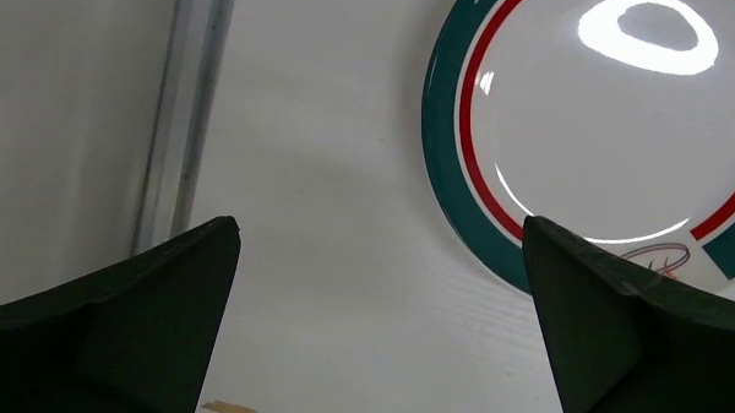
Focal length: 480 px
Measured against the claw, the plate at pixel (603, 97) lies right.
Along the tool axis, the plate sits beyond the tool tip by 9 cm.
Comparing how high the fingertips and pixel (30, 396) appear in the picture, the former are higher.
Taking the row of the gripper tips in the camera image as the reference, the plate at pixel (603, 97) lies above it.
